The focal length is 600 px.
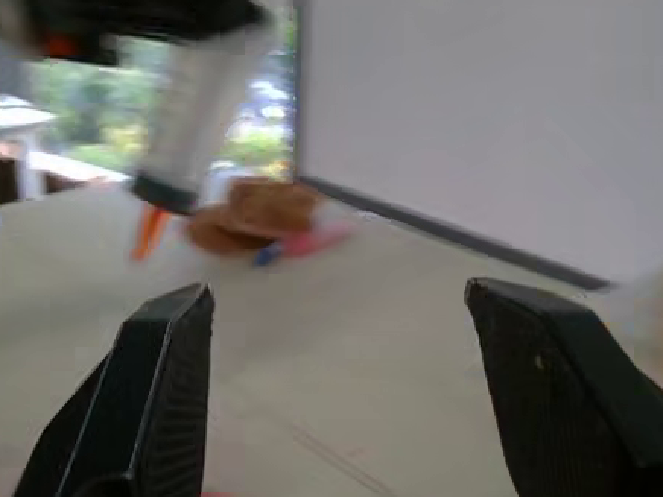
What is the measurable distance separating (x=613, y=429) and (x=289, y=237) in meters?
0.707

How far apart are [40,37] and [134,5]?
0.043 m

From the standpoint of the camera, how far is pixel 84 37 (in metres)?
0.253

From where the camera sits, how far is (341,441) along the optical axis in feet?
1.365

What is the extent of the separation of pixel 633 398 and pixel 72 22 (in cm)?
25.8

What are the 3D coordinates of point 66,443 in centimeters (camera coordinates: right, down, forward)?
(-2.8, 2.1, 6.1)

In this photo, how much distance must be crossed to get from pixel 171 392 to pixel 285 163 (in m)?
0.894

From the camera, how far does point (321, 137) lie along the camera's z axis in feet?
2.968

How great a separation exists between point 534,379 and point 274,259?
0.649m

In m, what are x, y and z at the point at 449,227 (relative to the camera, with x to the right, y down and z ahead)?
(0.153, -0.027, 0.801)

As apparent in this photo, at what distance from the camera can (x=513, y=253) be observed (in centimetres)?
75.2

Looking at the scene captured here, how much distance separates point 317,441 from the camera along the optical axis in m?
0.414

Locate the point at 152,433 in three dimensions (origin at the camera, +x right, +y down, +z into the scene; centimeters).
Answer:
(-1.9, 2.0, 6.2)

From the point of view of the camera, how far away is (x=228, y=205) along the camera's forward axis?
705 millimetres

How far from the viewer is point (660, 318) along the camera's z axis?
45.1 centimetres

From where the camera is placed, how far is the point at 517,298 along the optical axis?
8.6 cm

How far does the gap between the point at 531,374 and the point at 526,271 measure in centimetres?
69.2

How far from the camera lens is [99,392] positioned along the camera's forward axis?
66 mm
